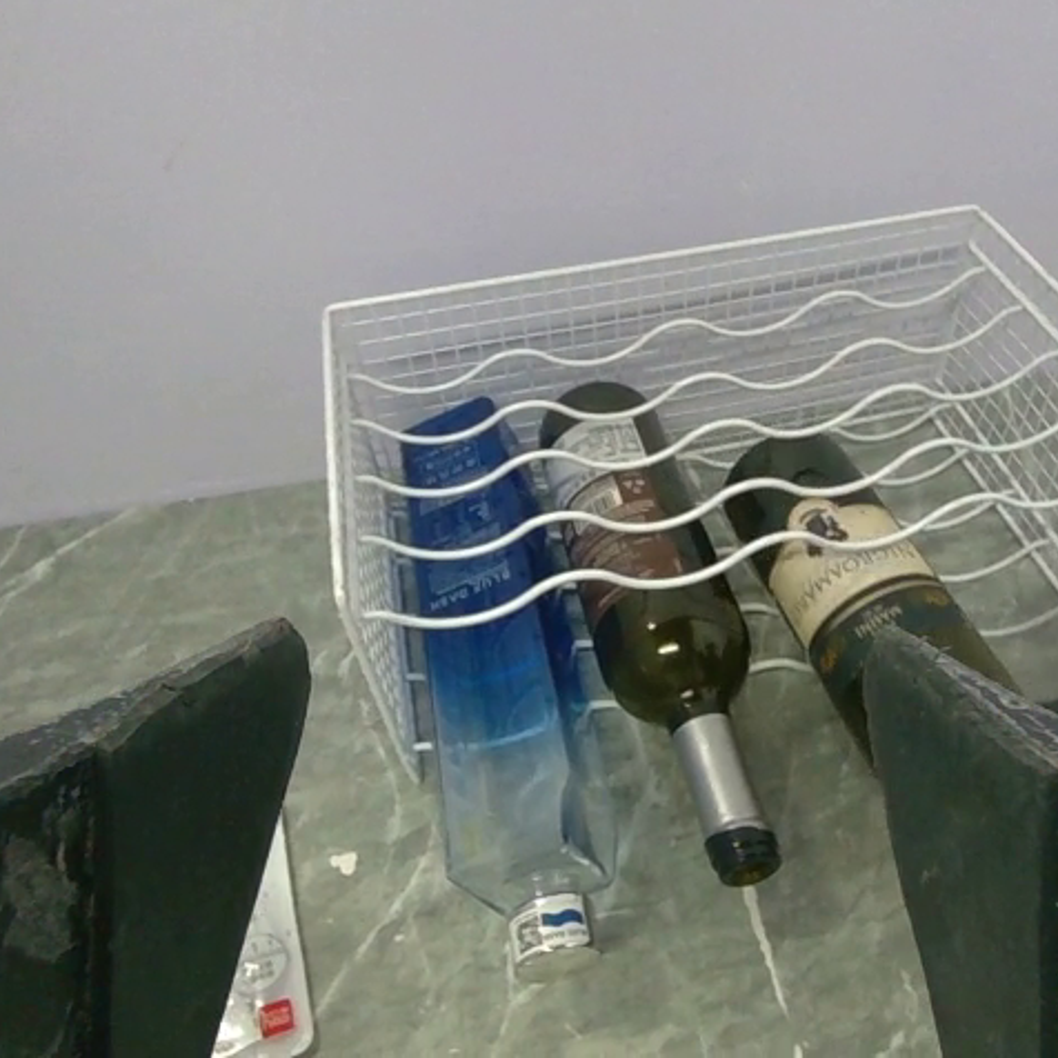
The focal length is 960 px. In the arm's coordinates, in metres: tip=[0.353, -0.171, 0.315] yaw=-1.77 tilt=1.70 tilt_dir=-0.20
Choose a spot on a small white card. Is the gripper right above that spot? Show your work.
Small white card: at (265, 970)
Where the gripper would land: below the image
Gap right in the image ≈ -0.150 m
Gap up in the image ≈ 0.068 m
Image right, in the arm's axes = (cos(yaw), sin(yaw)) = (cos(-1.77), sin(-1.77)) = (-0.198, -0.980)
Image up, in the arm's axes = (-sin(yaw), cos(yaw)) = (0.980, -0.198)
Move = gap right * image right + gap up * image up = -0.150 * (-0.198, -0.980) + 0.068 * (0.980, -0.198) = (0.096, 0.134) m
Goal = tip + move = (0.353, -0.171) + (0.096, 0.134) = (0.449, -0.037) m
Length of the move = sqrt(0.096^2 + 0.134^2) = 0.165 m
Lined up (within 0.02 m)? 0.165 >= 0.02, so no
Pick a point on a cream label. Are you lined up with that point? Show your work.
Cream label: at (850, 581)
Where the gripper would land: below the image
Gap right in the image ≈ 0.103 m
Gap up in the image ≈ 0.197 m
Image right, in the arm's axes = (cos(yaw), sin(yaw)) = (cos(-1.77), sin(-1.77)) = (-0.198, -0.980)
Image up, in the arm's axes = (-sin(yaw), cos(yaw)) = (0.980, -0.198)
Move = gap right * image right + gap up * image up = 0.103 * (-0.198, -0.980) + 0.197 * (0.980, -0.198) = (0.173, -0.140) m
Goal = tip + move = (0.353, -0.171) + (0.173, -0.140) = (0.526, -0.311) m
Length of the move = sqrt(0.173^2 + (-0.140)^2) = 0.223 m
Lined up (within 0.02 m)? 0.223 >= 0.02, so no
